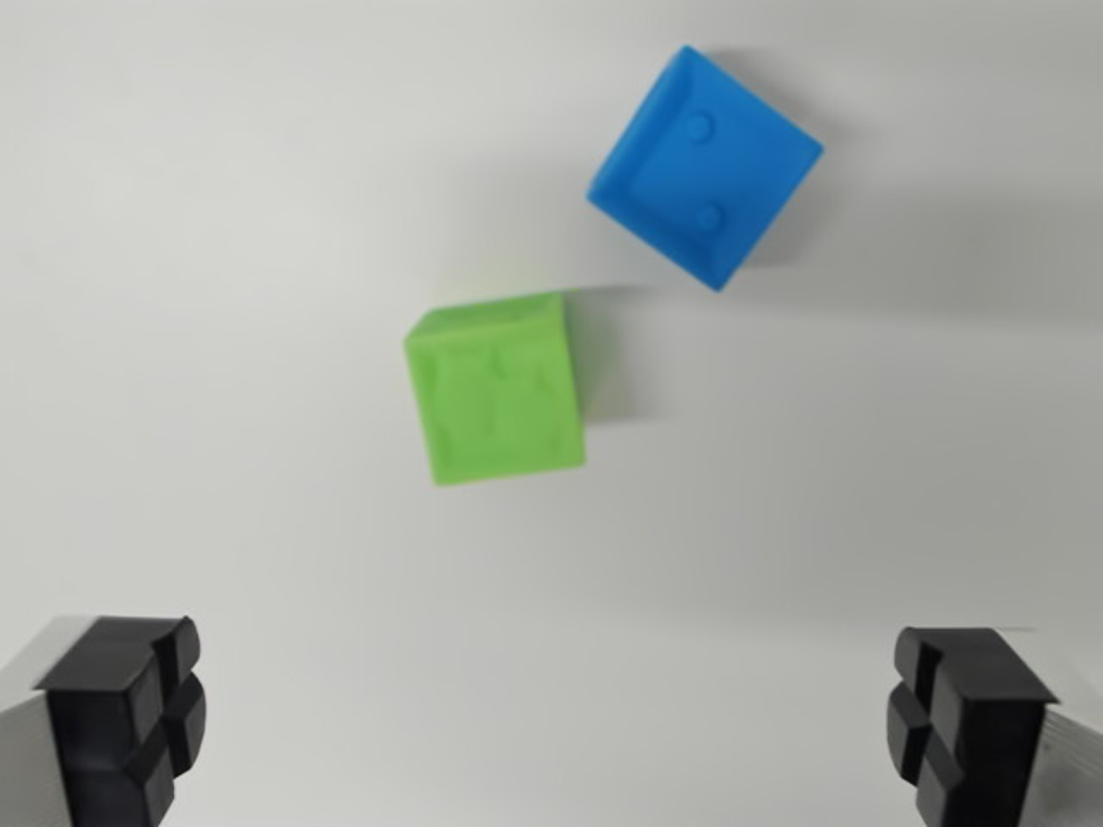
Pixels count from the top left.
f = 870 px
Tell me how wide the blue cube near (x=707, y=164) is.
approx. 0.054 m

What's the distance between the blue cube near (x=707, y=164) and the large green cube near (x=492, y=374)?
approx. 0.097 m

